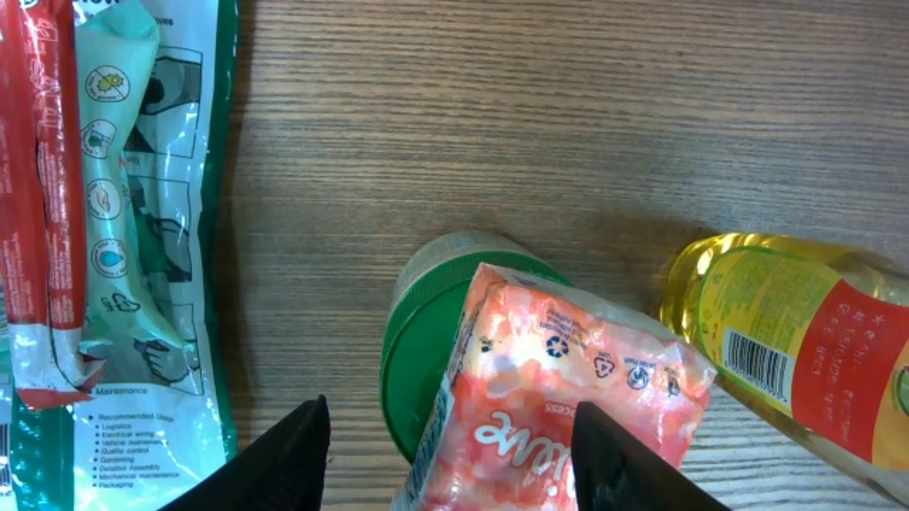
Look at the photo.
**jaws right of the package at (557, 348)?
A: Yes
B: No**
B

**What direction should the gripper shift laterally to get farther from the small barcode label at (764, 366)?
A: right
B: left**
B

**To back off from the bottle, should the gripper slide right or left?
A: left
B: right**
A

